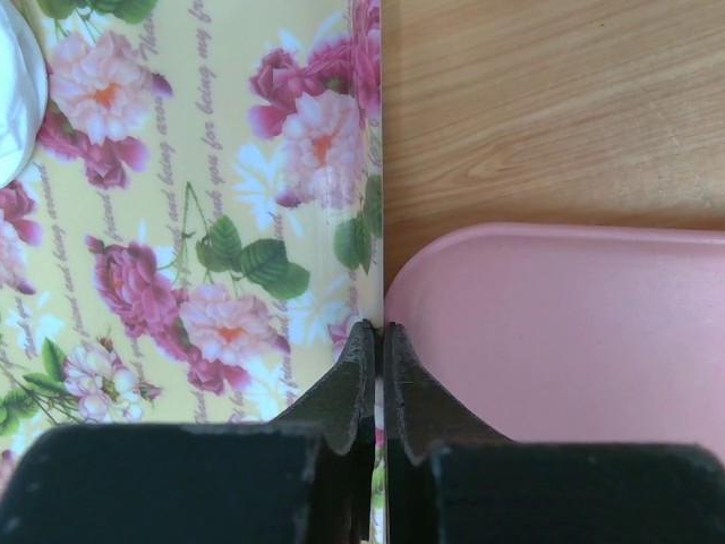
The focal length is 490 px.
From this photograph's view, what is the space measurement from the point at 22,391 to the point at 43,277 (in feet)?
0.173

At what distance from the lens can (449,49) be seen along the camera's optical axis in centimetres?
13.2

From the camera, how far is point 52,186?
0.159 meters

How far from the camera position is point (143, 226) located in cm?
15.9

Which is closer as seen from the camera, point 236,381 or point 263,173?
point 263,173

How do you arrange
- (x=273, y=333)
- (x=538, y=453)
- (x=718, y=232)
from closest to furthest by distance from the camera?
(x=538, y=453) < (x=718, y=232) < (x=273, y=333)

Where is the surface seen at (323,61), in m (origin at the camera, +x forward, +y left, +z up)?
(0.137, 0.011, 0.058)

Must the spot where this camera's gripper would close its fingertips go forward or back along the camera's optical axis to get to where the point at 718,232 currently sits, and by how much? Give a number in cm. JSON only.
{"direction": "back", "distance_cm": 2.0}

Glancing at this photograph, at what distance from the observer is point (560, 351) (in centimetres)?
14.8

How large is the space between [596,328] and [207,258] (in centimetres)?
12.3

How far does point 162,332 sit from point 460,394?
10.4 cm

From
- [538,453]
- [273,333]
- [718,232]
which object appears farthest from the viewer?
[273,333]

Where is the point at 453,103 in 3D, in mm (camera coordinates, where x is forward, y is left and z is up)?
(136, -26, 47)

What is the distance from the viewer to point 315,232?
15.1 cm

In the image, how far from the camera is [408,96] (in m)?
0.138

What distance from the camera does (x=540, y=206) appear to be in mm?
140

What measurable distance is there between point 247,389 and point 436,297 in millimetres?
75

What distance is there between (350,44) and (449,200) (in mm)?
51

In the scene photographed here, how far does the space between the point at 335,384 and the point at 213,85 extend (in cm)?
9.5

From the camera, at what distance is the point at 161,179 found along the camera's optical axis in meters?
0.153

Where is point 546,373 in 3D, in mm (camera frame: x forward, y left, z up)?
(151, -58, -32)

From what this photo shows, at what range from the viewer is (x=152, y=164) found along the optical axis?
0.152m

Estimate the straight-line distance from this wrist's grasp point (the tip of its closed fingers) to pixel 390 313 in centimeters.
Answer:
0.9

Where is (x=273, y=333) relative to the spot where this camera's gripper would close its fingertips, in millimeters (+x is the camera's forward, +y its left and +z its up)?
(16, 35, -2)

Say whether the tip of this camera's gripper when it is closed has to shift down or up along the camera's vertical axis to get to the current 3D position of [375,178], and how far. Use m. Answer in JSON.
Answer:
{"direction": "up", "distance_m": 0.046}

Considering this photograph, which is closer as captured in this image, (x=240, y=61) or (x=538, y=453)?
(x=538, y=453)

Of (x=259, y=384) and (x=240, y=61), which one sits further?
(x=259, y=384)
